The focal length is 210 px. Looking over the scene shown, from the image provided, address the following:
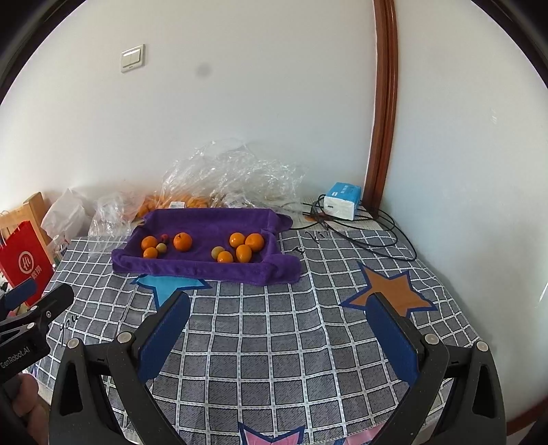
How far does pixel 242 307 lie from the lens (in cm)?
32.7

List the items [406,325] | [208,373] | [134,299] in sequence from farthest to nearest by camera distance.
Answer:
[134,299] > [208,373] > [406,325]

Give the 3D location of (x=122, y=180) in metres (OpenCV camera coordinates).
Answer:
(-0.552, -0.189, 0.579)

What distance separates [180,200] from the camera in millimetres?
567

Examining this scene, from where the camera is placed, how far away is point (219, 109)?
0.52 meters

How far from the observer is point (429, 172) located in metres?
0.43

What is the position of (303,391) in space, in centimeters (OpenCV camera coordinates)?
(3.2, 20.2, 21.4)

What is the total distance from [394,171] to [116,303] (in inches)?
32.00

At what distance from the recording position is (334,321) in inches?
11.90

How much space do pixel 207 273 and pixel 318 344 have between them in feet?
0.76

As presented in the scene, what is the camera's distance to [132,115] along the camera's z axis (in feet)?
1.55

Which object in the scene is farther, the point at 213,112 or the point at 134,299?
the point at 213,112

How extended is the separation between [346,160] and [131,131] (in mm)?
727

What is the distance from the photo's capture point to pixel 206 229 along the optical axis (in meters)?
0.50

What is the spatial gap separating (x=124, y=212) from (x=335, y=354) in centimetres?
60.4

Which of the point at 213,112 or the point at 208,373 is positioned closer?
the point at 208,373

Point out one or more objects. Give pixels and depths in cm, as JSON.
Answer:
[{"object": "green fruit", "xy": [216, 252], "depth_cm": 40.9}, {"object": "purple cloth tray", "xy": [192, 270], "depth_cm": 36.6}, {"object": "larger orange", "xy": [182, 241], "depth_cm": 41.7}]

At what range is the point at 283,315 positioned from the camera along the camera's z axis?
0.32m
